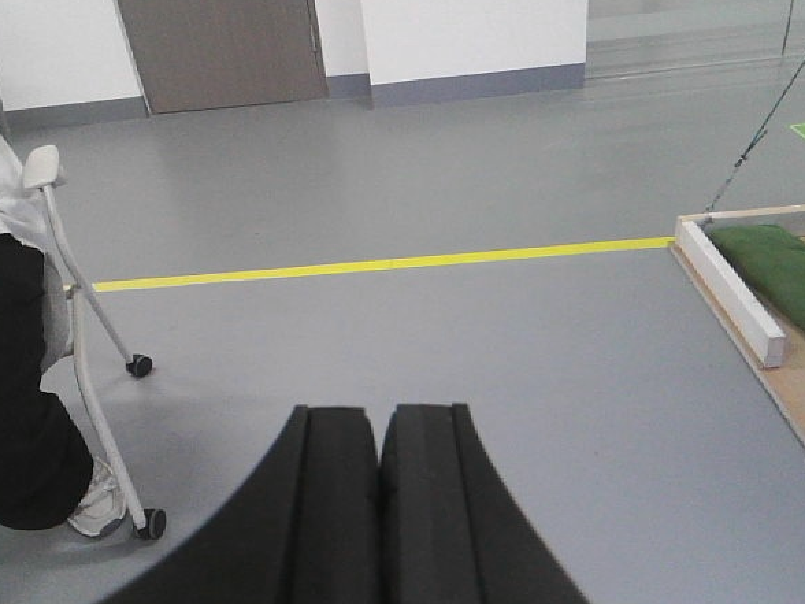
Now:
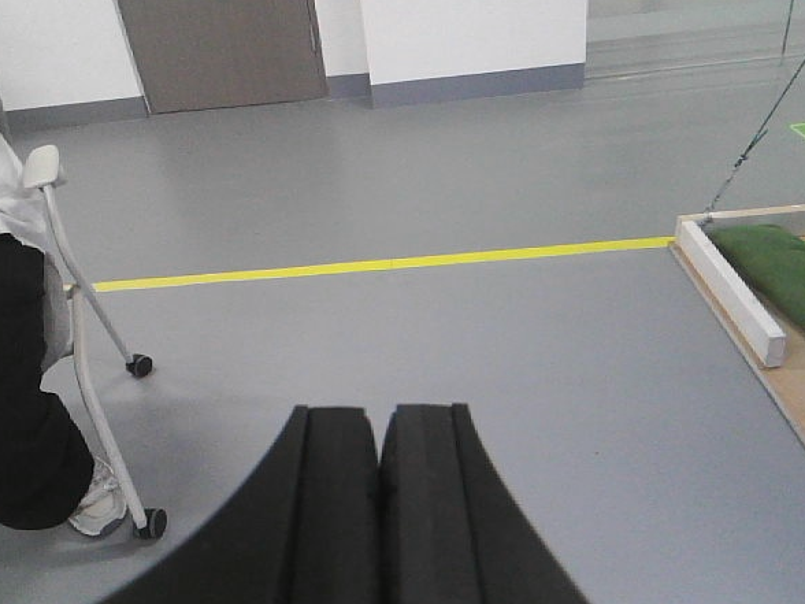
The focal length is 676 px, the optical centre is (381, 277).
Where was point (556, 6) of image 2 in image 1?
[556, 6]
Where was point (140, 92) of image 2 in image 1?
[140, 92]
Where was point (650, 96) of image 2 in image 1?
[651, 96]
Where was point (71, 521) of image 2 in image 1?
[71, 521]
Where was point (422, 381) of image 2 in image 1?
[422, 381]
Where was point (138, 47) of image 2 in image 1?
[139, 47]
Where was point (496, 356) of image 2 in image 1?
[496, 357]
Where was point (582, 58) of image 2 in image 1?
[583, 58]
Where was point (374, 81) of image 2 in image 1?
[374, 81]
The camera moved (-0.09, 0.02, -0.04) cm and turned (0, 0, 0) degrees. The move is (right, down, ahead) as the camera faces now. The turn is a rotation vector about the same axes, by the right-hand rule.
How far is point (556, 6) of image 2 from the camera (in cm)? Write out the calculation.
Match in image 1: (556, 6)
Lens distortion: small
Corrected for the turn = (556, 6) rotated by (0, 0, 0) degrees = (556, 6)
Parallax in x = 556 − 556 = 0 px, too small to triangulate
Estimated depth ≈ 289.1 cm
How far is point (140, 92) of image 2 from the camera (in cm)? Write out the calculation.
Match in image 1: (140, 92)
Lens distortion: small
Corrected for the turn = (140, 92) rotated by (0, 0, 0) degrees = (140, 92)
Parallax in x = 140 − 140 = 0 px, too small to triangulate
Estimated depth ≈ 342.7 cm
